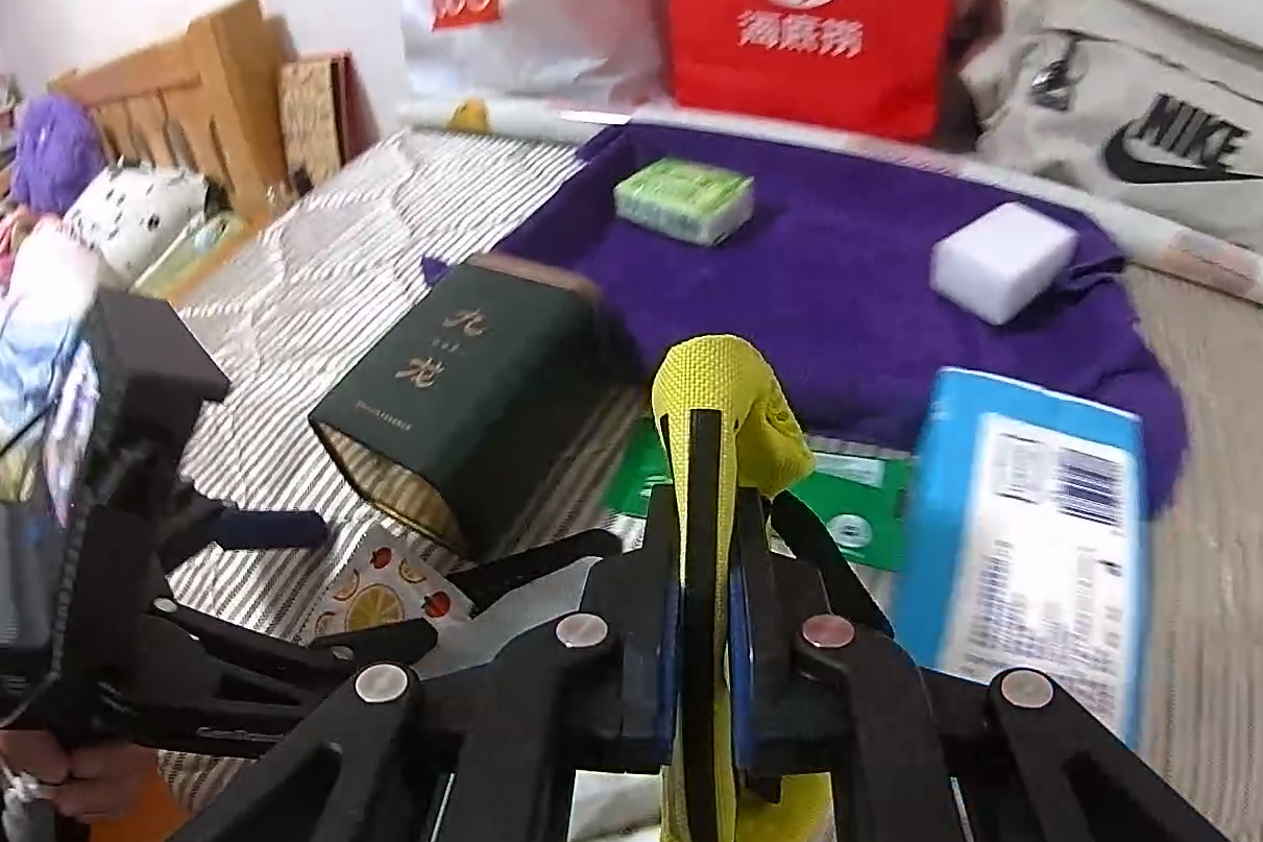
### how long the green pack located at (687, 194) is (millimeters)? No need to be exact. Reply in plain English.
The length of the green pack located at (687, 194) is about 88 mm.

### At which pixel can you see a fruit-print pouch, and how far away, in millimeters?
(389, 592), 222 mm

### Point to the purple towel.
(847, 256)

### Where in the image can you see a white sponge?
(1000, 262)

